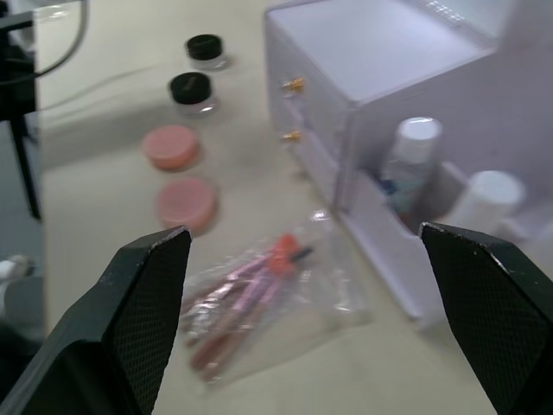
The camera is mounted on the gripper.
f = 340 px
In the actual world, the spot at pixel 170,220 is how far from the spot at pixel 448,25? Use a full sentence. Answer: The distance separating the spot at pixel 170,220 and the spot at pixel 448,25 is roughly 28.7 cm.
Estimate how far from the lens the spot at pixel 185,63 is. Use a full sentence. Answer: The spot at pixel 185,63 appears at a camera distance of 47.5 cm.
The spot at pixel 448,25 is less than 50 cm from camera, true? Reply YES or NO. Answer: YES
